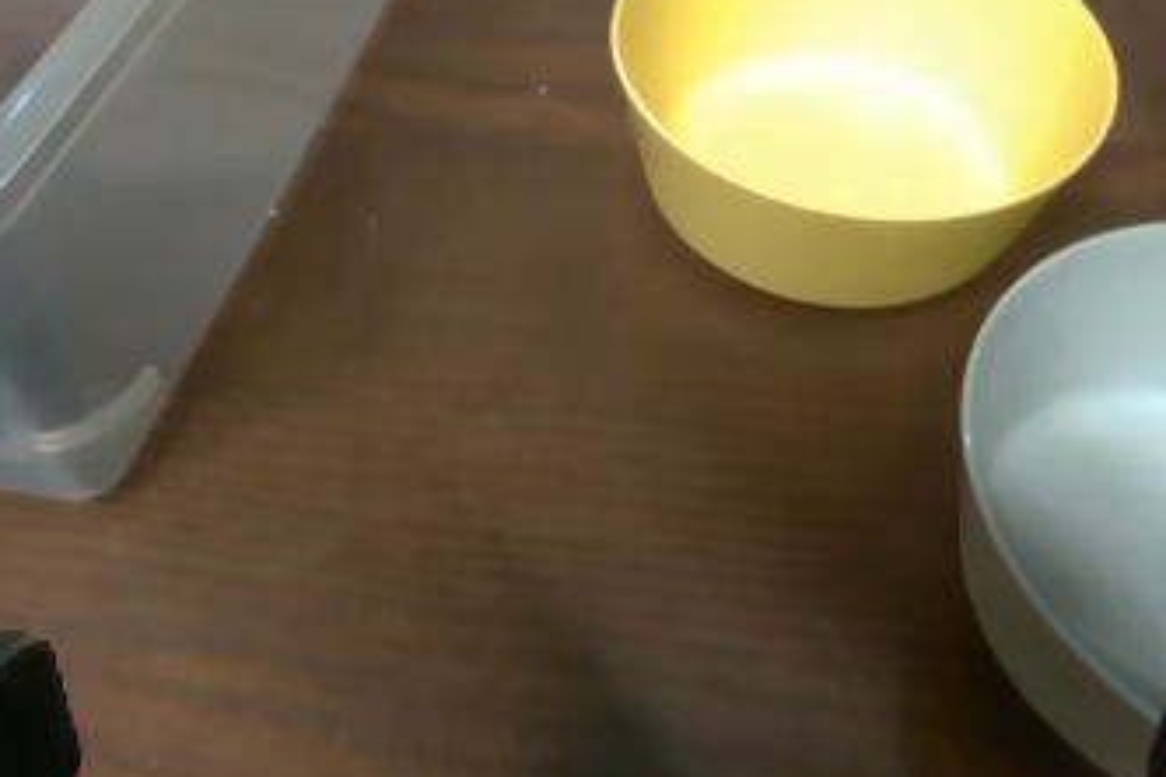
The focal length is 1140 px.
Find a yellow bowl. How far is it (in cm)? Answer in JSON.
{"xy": [866, 64], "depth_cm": 32.5}
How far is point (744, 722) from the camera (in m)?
0.21
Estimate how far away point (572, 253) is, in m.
0.29
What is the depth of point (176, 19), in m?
0.20
